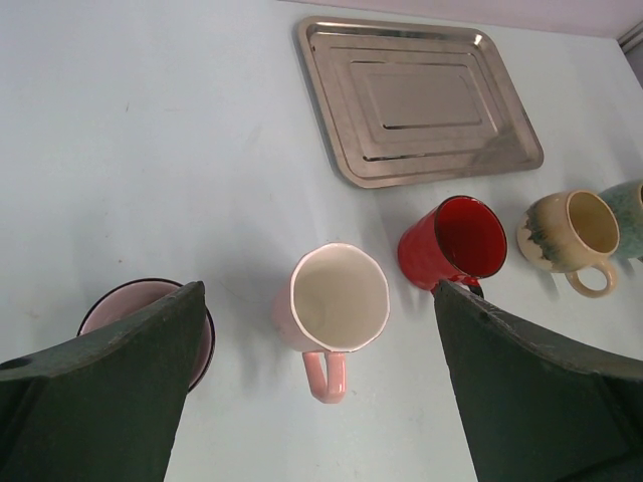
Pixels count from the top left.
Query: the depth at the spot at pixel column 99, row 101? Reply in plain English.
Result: Estimated at 39.9 cm.
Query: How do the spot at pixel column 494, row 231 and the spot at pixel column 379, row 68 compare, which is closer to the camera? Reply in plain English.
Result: The spot at pixel column 494, row 231 is closer to the camera.
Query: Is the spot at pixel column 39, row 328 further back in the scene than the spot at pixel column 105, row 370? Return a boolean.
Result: true
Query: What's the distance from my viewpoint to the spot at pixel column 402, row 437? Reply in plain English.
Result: That's 39.6 cm.
